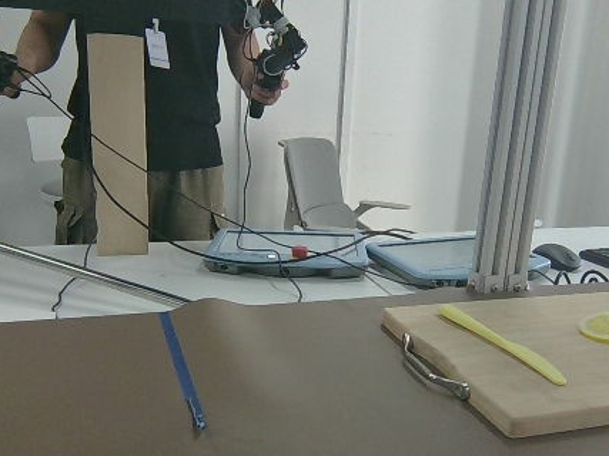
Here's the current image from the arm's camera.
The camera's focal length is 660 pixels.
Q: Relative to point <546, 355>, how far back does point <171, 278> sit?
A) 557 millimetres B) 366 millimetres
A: A
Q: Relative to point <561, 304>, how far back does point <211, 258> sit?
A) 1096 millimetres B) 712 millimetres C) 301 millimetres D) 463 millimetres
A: D
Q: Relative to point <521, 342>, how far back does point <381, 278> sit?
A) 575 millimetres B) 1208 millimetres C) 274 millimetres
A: A
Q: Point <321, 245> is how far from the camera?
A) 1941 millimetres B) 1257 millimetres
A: B
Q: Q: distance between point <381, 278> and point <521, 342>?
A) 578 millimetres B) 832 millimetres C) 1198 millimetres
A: A
